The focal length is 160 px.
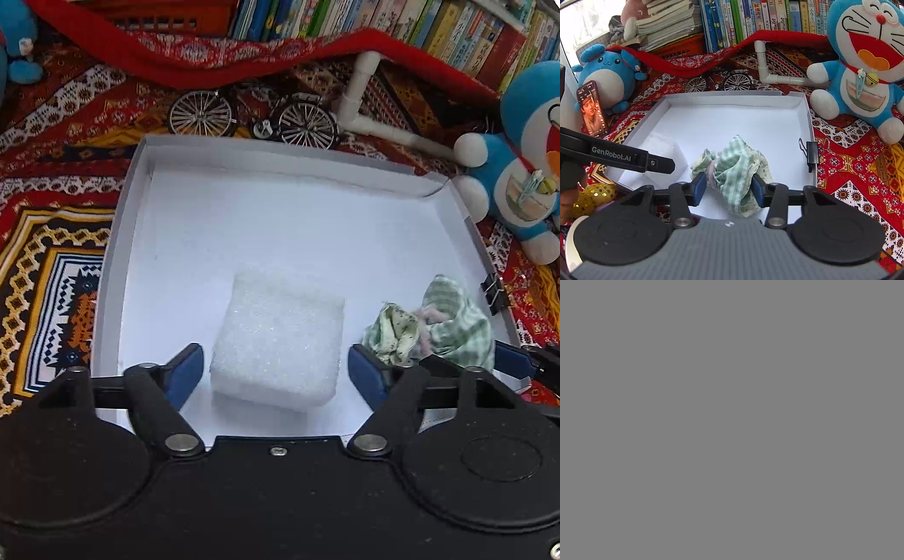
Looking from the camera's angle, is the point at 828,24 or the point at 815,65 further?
the point at 815,65

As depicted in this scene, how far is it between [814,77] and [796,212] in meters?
0.22

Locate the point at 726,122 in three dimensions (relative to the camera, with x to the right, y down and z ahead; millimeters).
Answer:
(-7, -26, 282)

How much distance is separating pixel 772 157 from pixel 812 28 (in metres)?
0.34

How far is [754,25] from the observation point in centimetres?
32.1

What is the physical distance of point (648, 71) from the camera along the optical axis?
43.1 centimetres

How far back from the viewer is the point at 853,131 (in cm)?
21.8

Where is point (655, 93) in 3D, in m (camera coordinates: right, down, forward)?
(-0.228, -0.132, 0.439)

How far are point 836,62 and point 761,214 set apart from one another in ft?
0.87

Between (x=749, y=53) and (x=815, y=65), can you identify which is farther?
(x=749, y=53)

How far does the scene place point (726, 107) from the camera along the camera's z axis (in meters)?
0.31

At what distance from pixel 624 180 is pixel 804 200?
269 millimetres

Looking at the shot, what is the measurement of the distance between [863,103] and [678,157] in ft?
0.97

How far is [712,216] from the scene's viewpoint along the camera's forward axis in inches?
6.56

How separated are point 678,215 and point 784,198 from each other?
53mm

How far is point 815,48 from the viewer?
0.28 m

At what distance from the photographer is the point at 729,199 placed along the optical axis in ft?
0.44

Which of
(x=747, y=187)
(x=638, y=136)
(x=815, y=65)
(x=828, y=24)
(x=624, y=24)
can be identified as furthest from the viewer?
(x=624, y=24)

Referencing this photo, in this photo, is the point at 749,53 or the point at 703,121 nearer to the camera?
the point at 703,121

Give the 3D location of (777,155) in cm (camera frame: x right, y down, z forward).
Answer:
(6.4, 2.5, 21.2)

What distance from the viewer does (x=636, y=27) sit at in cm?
32.3

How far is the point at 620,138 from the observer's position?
30.8 cm

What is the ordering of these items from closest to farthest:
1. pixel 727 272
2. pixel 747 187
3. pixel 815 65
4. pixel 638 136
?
pixel 727 272, pixel 747 187, pixel 815 65, pixel 638 136
